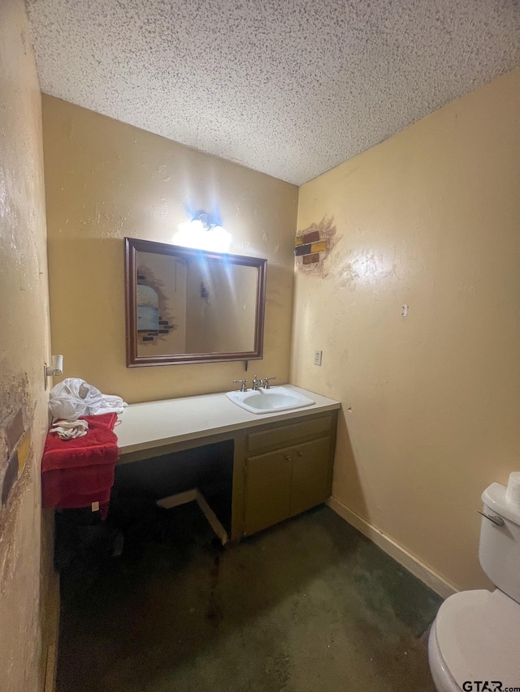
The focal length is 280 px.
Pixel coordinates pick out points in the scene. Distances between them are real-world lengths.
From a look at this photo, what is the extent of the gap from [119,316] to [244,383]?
91cm

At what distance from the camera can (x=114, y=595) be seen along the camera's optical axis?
1322 millimetres

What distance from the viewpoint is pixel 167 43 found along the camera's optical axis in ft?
3.50

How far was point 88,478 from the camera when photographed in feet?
3.74

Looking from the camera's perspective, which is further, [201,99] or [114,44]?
[201,99]

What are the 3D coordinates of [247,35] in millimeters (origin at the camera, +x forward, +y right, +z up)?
(1022, -46, 1136)

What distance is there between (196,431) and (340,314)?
1168mm

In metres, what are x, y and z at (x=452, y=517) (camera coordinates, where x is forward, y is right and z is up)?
(1.34, 0.92, -0.82)

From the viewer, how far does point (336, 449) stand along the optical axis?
6.34ft

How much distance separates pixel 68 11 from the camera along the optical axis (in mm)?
961

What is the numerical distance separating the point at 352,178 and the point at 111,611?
261 cm

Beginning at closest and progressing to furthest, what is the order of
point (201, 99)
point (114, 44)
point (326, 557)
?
point (114, 44), point (201, 99), point (326, 557)

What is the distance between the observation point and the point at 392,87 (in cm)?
122

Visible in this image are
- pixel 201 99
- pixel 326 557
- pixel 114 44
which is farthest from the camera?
pixel 326 557

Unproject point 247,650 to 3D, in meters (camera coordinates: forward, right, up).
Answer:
(1.14, -0.05, -1.24)

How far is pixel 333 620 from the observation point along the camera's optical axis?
1.27m

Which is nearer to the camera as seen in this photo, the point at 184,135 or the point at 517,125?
the point at 517,125

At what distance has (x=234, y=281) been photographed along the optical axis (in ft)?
6.40

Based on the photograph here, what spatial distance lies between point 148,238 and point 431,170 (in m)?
1.54

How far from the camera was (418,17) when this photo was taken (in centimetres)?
93

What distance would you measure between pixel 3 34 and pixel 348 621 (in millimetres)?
2288

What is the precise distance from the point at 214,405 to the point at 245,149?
159 cm
